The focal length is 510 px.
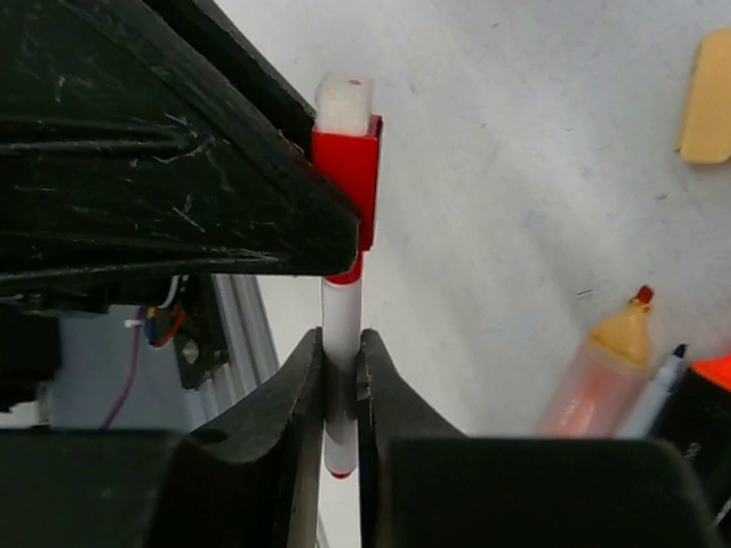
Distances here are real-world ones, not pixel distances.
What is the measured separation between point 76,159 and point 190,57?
0.083 feet

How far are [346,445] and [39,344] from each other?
742 mm

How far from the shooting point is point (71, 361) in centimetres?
68.9

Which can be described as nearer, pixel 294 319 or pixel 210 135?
pixel 210 135

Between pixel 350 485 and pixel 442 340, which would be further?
pixel 350 485

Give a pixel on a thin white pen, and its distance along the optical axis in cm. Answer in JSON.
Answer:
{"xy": [338, 306], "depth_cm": 11.5}

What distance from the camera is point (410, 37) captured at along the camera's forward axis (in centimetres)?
28.2

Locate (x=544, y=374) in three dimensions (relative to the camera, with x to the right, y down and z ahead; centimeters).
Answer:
(7.5, 4.2, 21.3)

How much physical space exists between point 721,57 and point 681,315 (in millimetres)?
85

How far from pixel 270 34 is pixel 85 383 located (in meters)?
0.497

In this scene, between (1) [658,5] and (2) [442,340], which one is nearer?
(1) [658,5]

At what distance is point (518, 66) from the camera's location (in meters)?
0.233

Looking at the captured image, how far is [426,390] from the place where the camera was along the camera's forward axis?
0.256 m

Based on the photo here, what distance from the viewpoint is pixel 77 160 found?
8.2cm

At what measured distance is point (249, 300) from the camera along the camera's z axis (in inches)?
15.13

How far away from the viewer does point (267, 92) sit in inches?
3.65

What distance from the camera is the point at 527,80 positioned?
0.229m

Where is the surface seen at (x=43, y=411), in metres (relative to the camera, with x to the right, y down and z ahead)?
(-0.494, 0.210, 0.777)
